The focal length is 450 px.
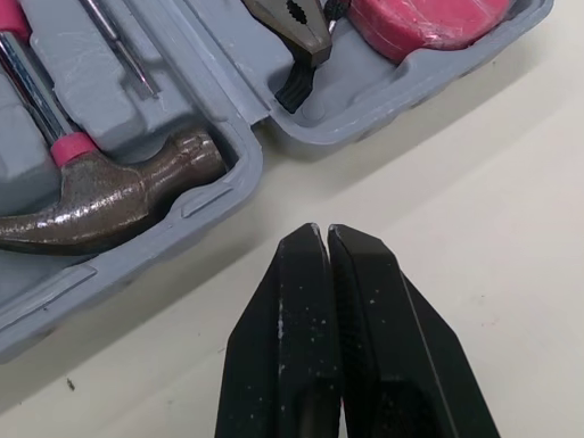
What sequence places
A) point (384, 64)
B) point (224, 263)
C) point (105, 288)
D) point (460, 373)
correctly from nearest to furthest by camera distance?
point (460, 373)
point (105, 288)
point (224, 263)
point (384, 64)

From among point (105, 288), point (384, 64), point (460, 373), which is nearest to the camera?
point (460, 373)

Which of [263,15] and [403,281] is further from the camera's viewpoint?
[263,15]

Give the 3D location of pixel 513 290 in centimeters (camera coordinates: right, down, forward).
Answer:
(7.2, 2.3, 14.5)

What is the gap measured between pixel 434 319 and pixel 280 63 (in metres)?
0.105

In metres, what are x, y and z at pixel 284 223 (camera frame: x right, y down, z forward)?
(-0.003, 0.001, 0.145)

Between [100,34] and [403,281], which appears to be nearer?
[403,281]

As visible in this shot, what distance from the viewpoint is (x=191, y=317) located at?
0.447 feet

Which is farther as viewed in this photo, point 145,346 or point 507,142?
point 507,142

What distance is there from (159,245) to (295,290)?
0.207 ft

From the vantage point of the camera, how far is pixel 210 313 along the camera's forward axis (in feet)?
0.449

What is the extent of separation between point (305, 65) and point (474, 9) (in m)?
0.064

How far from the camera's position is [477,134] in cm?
16.1

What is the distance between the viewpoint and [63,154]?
13.1 cm

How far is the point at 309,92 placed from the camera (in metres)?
0.147

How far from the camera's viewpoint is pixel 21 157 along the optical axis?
0.129 m

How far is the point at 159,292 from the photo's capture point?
0.138 meters

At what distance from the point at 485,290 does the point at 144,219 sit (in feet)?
0.357

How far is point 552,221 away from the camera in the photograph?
15.4 cm

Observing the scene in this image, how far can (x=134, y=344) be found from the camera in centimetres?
13.3

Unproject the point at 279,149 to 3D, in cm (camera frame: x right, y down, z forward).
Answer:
(-0.4, -2.4, 15.2)

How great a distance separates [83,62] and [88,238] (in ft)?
0.192

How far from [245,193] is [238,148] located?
1.5 centimetres
